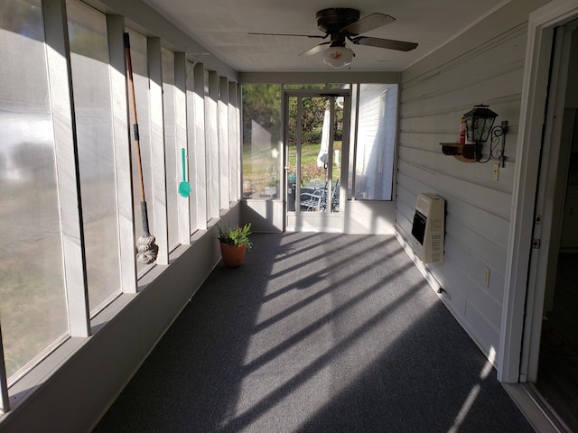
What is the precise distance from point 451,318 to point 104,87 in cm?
318

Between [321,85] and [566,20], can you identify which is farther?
[321,85]

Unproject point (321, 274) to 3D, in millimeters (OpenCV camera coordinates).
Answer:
(360, 637, 4926)

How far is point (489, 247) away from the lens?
10.5ft

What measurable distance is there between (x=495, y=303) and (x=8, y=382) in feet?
9.26

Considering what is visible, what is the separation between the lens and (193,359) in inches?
121

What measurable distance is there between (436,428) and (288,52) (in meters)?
3.87

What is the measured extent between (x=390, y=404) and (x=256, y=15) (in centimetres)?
275

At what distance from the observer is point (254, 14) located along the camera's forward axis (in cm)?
324

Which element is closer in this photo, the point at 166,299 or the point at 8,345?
the point at 8,345

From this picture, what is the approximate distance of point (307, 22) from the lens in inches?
136

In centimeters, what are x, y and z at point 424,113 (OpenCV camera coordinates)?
(153, -116, 506)

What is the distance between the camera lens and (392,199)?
669cm

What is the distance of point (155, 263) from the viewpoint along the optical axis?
352 centimetres

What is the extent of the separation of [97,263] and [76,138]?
78cm

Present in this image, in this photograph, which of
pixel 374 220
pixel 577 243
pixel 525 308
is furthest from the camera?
pixel 374 220

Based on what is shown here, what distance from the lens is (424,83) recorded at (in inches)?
201

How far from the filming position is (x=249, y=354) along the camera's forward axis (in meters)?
3.16

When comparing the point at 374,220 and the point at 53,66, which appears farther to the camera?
the point at 374,220

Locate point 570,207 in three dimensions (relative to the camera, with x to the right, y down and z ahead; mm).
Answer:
(3484, -117, 5582)

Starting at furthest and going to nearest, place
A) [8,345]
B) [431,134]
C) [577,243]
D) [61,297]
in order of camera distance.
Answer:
[577,243]
[431,134]
[61,297]
[8,345]

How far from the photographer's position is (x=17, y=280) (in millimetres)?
1882

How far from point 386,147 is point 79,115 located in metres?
4.91
